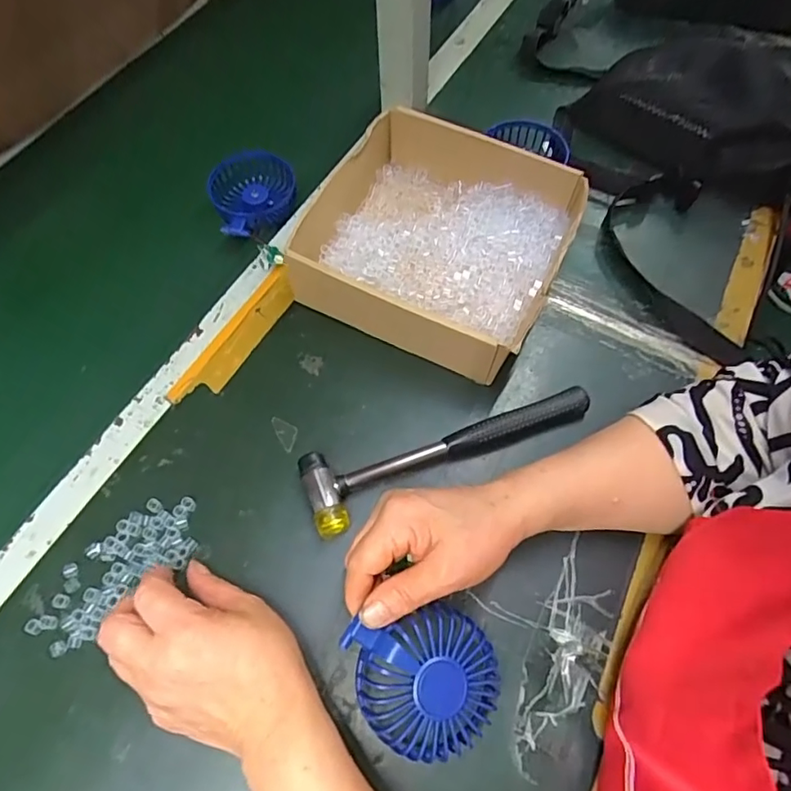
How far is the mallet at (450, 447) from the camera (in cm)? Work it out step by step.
Endpoints: (306, 496), (589, 405)
Real size ≈ 23.6 cm
Size in the image = √((589 − 306)² + (496 − 405)²) = 297 px
Focal length ≈ 540 px
Distance from the camera = focal length × real size ÷ size in the image = 540 × 23.6 ÷ 297 = 42.9 cm
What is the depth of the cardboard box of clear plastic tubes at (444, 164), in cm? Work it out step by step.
Endpoints: (319, 192), (547, 295)
Real size ≈ 23.0 cm
Size in the image = √((547 − 319)² + (295 − 192)²) = 250 px
Distance from the camera = focal length × real size ÷ size in the image = 540 × 23.0 ÷ 250 = 49.7 cm
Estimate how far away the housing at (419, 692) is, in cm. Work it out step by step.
Endpoints: (433, 603), (431, 763)
Real size ≈ 9.8 cm
Size in the image = √((433 − 431)² + (763 − 603)²) = 160 px
Distance from the camera = focal length × real size ÷ size in the image = 540 × 9.8 ÷ 160 = 33.1 cm
